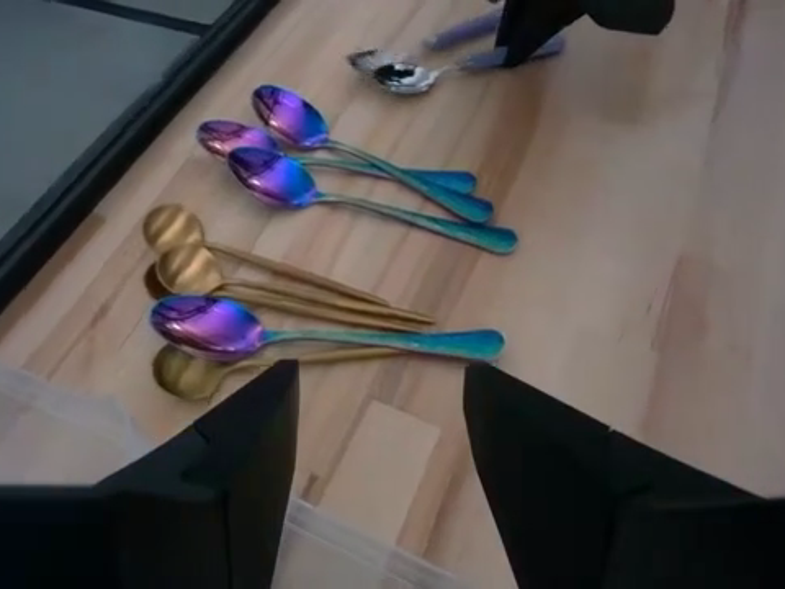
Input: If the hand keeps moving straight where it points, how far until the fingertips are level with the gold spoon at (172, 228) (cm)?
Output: Approximately 25.5 centimeters.
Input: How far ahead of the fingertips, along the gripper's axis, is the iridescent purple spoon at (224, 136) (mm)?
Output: Approximately 303 millimeters.
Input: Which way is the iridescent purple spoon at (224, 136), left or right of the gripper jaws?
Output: Left.
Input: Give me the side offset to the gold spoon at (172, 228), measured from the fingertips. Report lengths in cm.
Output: 12.5 centimeters to the left.
